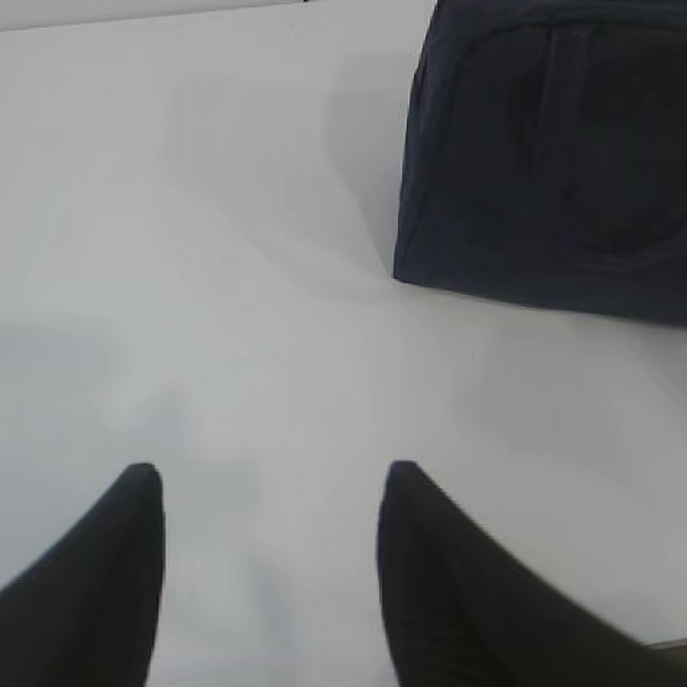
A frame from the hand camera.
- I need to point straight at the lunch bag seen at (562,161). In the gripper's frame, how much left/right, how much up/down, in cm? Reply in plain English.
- To center the lunch bag seen at (562,161) on the tool axis, the gripper moves 12.1 centimeters right and 3.0 centimeters up.
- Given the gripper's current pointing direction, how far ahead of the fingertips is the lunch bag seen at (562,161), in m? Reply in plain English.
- Along the gripper's pointing direction, the lunch bag seen at (562,161) lies ahead of the fingertips by 0.197 meters.
